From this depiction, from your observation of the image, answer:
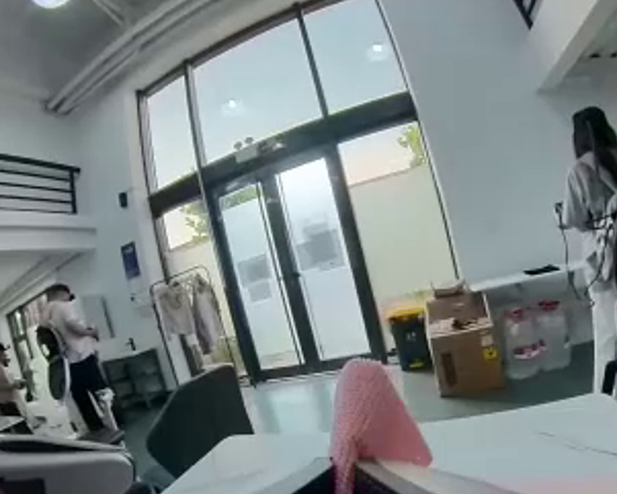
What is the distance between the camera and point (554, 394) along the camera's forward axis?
1.390 metres

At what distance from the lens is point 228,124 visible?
12.083 ft

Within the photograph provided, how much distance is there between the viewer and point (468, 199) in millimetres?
2486

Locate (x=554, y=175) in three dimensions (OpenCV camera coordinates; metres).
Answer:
(2.041, -0.701, 2.189)

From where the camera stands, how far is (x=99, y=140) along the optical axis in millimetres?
4174

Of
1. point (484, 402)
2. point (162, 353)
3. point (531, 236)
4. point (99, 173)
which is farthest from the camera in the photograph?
point (99, 173)

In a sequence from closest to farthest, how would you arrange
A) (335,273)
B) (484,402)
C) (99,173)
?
(484,402), (335,273), (99,173)

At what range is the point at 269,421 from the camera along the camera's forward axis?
2341 mm

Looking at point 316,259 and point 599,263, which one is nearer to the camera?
point 599,263

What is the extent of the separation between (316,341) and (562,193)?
9.052ft

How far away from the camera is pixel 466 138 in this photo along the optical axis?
2.512 metres

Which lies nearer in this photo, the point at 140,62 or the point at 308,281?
the point at 308,281

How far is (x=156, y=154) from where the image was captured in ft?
13.479

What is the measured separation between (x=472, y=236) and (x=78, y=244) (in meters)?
4.815

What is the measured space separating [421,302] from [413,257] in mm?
446

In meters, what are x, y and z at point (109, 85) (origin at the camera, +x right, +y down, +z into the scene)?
(-2.915, -2.448, 4.149)

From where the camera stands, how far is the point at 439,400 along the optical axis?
6.065 feet

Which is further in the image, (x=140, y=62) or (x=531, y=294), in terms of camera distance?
(x=140, y=62)

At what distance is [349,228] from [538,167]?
71.90 inches

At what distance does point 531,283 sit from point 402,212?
54.28 inches

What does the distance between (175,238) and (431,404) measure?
3.512 m

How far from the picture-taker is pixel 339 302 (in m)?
3.132

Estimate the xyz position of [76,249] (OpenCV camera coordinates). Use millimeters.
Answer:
(-3217, -86, 3935)
